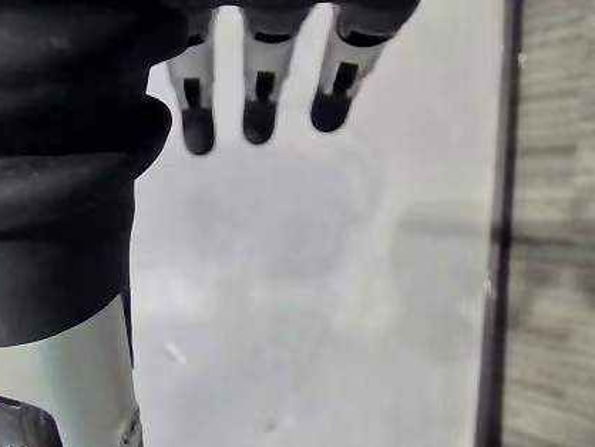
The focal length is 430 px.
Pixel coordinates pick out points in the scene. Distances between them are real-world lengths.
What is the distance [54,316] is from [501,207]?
589 mm

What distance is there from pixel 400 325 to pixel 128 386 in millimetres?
370

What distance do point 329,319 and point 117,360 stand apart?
0.277m

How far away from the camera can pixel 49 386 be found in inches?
2.64

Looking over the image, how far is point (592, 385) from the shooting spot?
540mm

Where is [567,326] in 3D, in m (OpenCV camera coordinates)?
(0.312, 0.119, 0.553)

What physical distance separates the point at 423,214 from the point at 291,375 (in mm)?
211

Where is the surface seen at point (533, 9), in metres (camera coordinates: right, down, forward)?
(0.286, -0.263, 0.550)

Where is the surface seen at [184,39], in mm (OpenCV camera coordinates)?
(-16, -26, 58)

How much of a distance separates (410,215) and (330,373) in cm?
16.4

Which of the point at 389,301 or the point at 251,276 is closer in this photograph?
the point at 251,276

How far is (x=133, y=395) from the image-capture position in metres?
0.086

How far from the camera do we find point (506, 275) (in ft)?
1.943

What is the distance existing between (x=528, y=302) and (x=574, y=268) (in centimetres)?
6.6

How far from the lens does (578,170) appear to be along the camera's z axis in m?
0.532

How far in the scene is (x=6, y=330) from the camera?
0.059 meters

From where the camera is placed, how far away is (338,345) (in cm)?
35.5

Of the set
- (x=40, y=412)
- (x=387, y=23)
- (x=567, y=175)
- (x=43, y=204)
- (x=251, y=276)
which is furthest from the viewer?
(x=567, y=175)

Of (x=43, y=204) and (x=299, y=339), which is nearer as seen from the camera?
(x=43, y=204)

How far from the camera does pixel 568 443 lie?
55.7cm

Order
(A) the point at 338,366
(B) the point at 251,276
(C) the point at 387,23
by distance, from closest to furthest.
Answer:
(C) the point at 387,23 → (B) the point at 251,276 → (A) the point at 338,366

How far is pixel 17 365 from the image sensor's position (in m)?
0.063

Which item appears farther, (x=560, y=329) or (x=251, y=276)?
(x=560, y=329)
